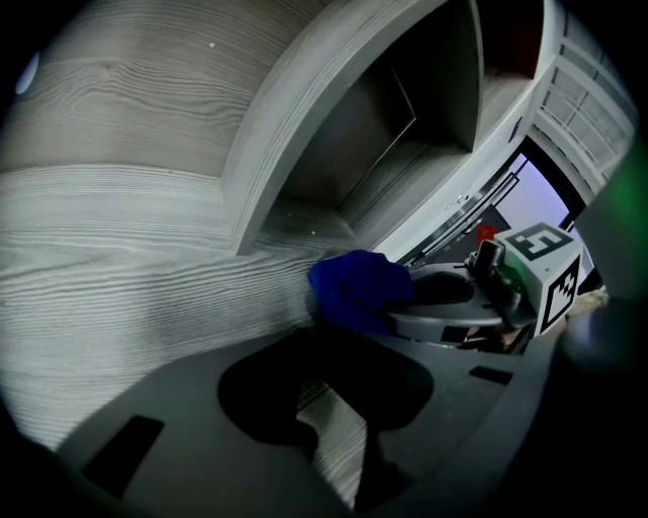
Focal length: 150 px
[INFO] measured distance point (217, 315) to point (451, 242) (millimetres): 2997
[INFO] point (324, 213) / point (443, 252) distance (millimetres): 2813
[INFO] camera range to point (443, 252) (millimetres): 2211
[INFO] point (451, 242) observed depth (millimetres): 2103
